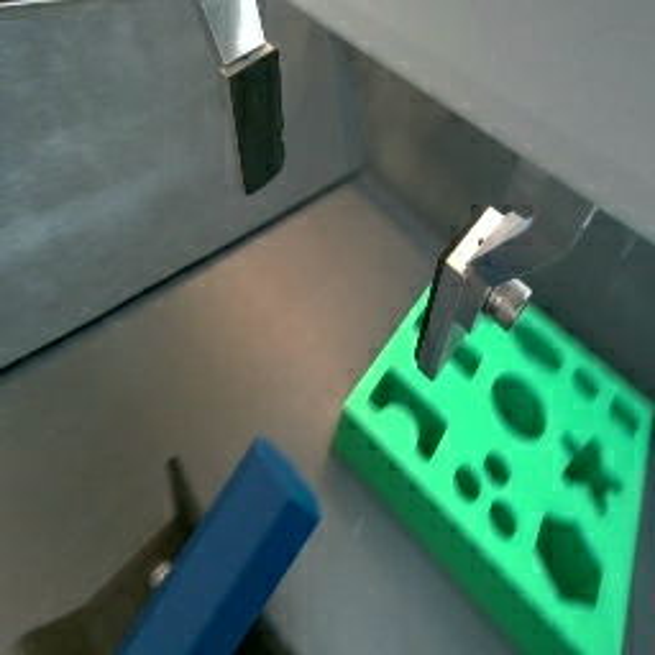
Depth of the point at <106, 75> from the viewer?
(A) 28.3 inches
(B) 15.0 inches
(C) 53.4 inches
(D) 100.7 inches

B

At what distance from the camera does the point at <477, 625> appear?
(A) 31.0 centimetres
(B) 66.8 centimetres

A

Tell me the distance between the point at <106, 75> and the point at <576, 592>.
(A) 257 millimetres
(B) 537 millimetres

B

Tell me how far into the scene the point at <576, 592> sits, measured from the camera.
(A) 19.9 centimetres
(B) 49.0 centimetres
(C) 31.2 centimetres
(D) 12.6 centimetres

C

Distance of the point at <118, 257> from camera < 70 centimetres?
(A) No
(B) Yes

B

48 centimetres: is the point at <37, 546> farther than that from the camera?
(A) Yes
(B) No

B

